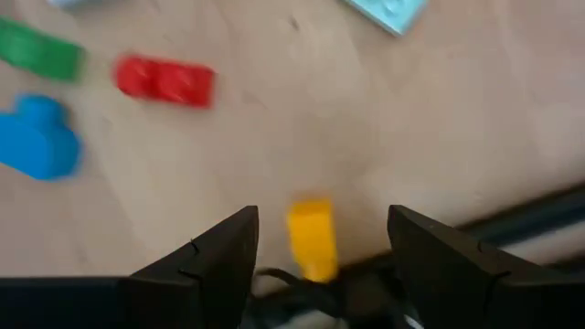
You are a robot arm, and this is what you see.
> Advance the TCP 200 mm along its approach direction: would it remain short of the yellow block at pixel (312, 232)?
no
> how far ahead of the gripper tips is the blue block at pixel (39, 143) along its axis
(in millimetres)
123
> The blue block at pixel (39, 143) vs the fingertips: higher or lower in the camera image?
higher
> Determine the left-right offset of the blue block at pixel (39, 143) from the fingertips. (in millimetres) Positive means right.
-209
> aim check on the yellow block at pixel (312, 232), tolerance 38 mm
no
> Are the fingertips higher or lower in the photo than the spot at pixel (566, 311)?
higher
